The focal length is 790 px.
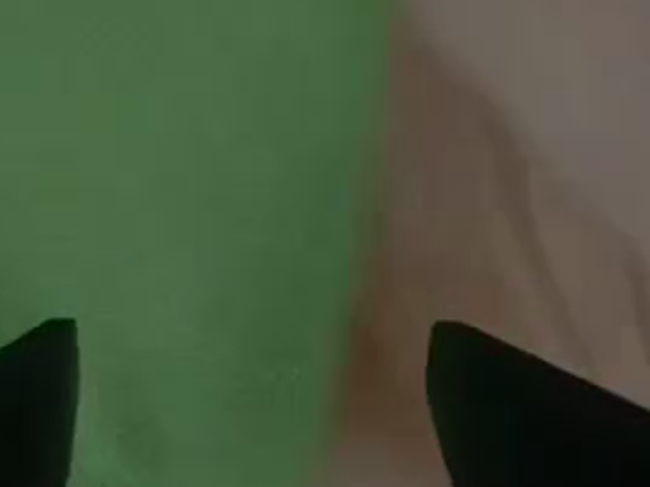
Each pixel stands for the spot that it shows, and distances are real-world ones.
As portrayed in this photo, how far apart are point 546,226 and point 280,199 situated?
0.161 feet

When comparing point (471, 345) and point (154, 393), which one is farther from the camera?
point (154, 393)

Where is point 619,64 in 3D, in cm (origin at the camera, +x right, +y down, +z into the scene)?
(5.3, -3.3, 15.2)

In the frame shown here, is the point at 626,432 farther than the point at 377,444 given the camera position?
No

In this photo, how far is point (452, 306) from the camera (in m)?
0.152

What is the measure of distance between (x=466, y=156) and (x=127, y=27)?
0.226 ft

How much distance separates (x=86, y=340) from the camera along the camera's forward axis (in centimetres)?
14.9

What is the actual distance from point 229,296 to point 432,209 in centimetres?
4.1

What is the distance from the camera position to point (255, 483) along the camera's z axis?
0.496ft

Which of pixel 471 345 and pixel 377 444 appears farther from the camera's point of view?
pixel 377 444

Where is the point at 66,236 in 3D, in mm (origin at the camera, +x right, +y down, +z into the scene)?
(-51, -1, 148)

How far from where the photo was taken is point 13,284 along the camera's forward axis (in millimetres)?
148

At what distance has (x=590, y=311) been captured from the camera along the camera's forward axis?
0.153 m

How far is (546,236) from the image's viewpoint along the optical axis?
0.152 metres

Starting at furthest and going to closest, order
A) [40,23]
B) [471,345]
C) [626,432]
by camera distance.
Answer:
1. [40,23]
2. [471,345]
3. [626,432]

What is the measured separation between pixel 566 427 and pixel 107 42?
109mm

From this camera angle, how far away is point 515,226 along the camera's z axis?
0.152m

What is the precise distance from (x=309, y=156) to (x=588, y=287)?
5.6cm

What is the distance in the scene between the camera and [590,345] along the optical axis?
0.153 meters

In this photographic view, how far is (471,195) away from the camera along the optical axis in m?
0.151

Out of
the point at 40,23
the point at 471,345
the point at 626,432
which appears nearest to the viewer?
the point at 626,432

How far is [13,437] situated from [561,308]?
108 mm

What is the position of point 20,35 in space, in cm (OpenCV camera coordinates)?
(-6.0, -4.1, 14.7)
